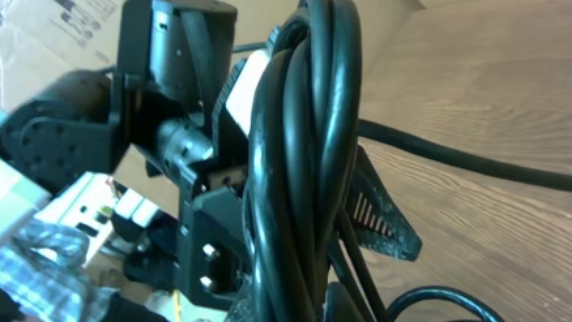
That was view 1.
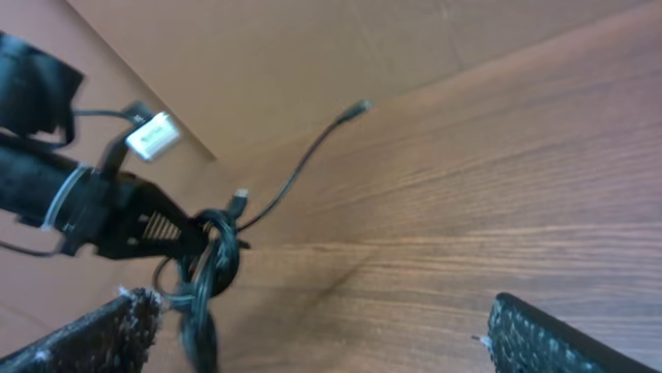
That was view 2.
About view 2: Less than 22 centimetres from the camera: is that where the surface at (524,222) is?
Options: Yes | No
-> No
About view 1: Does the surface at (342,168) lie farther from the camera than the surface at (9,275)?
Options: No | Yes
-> No
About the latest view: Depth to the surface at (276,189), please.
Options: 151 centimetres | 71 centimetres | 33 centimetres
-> 71 centimetres
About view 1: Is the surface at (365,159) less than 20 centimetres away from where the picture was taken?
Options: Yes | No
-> No
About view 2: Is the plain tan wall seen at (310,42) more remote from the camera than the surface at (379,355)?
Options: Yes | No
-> Yes
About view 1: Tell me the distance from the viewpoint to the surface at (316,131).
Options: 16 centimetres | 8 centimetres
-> 8 centimetres
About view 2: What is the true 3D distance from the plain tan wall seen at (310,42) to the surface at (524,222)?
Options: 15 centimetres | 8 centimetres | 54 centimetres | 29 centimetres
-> 54 centimetres
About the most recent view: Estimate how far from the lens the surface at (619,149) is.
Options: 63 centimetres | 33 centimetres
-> 33 centimetres
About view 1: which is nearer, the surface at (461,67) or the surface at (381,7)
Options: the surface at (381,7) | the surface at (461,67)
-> the surface at (461,67)
